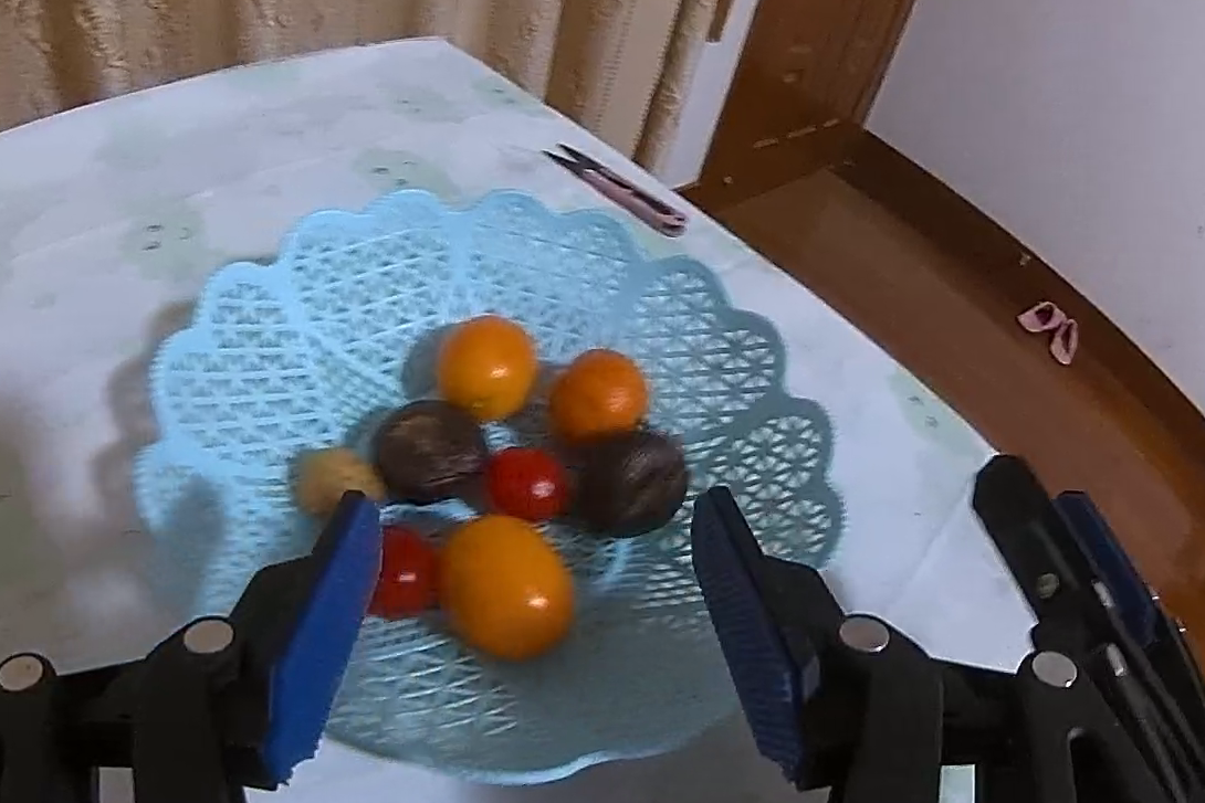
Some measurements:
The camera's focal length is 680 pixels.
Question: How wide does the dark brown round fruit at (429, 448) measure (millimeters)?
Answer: Approx. 36 mm.

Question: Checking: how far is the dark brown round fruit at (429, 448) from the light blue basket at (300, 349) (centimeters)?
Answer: Approx. 6.4 cm.

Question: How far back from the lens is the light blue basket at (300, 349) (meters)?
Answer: Approx. 0.236 m.

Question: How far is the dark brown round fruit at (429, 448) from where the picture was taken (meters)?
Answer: Approx. 0.213 m.

